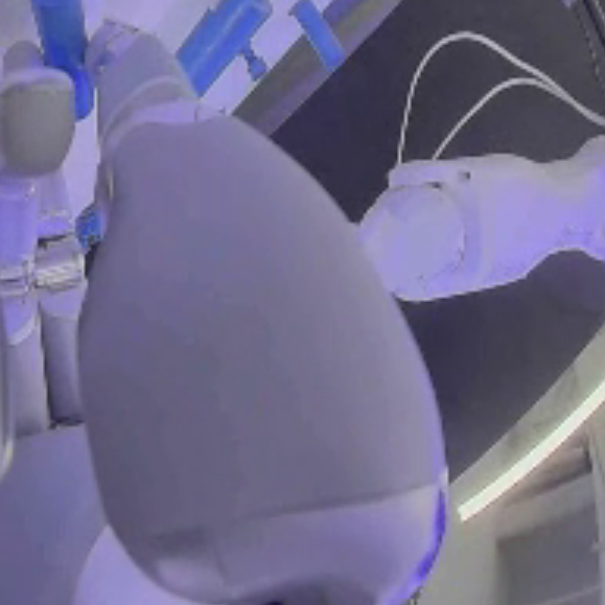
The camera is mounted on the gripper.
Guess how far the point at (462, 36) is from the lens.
It's roughly 72.2cm from the lens.
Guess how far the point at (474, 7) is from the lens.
It's roughly 68.8cm from the lens.
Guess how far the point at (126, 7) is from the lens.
It's roughly 13.9cm from the lens.
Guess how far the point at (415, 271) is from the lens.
It's roughly 42.9cm from the lens.
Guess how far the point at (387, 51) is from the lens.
It's roughly 75.1cm from the lens.
